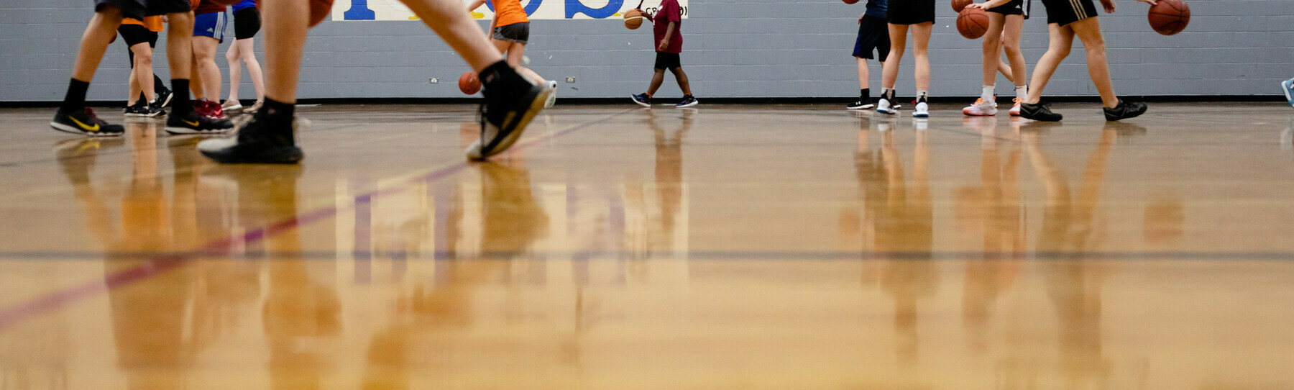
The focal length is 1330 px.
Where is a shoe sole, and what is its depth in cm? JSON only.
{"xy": [515, 127], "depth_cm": 361.6}
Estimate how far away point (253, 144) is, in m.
3.496
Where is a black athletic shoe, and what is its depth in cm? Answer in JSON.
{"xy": [254, 145], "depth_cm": 349.8}
